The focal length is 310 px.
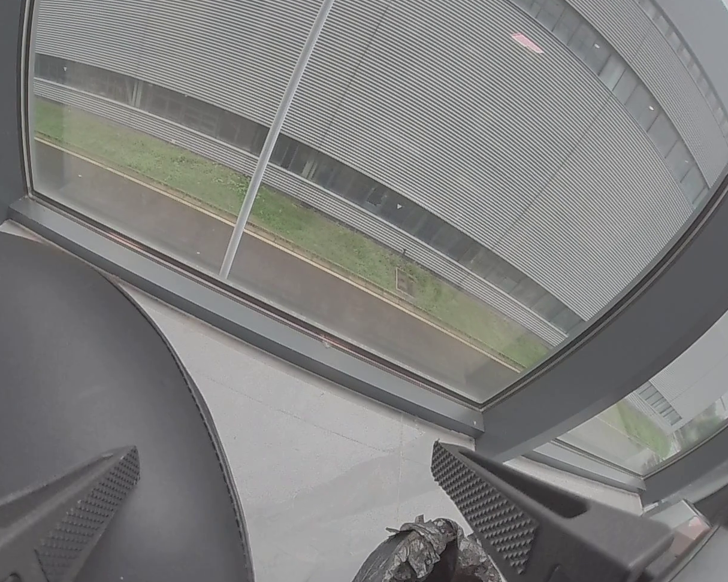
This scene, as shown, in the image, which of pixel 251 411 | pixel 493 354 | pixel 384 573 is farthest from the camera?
pixel 493 354

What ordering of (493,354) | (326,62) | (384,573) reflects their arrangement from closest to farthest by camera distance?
(384,573) → (326,62) → (493,354)

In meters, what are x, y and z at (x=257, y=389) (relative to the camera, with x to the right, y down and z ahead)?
(-0.208, 0.200, 0.581)

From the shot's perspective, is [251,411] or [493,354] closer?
[251,411]

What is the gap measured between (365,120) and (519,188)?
0.28 meters

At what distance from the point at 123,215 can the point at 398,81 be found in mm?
592

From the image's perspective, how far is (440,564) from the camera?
0.33 metres

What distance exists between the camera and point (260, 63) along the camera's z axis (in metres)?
0.39

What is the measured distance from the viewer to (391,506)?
0.57 metres

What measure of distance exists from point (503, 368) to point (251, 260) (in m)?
0.65

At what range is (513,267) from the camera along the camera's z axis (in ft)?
1.96

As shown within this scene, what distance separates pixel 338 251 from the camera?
58.7 centimetres

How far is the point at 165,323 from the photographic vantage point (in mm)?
551

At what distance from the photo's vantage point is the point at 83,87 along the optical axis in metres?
0.36

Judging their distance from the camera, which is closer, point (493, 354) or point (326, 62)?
point (326, 62)

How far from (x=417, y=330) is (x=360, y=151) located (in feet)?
1.32

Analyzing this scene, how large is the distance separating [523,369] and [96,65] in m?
1.13

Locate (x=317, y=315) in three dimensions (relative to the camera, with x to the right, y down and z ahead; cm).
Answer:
(-10.2, 5.4, 68.3)

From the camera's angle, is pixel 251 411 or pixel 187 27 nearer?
pixel 187 27

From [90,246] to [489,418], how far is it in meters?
1.07

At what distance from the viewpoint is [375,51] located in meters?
0.39

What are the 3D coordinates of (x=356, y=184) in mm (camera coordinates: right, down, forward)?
(-8, -176, 509)

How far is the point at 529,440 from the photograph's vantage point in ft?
2.23
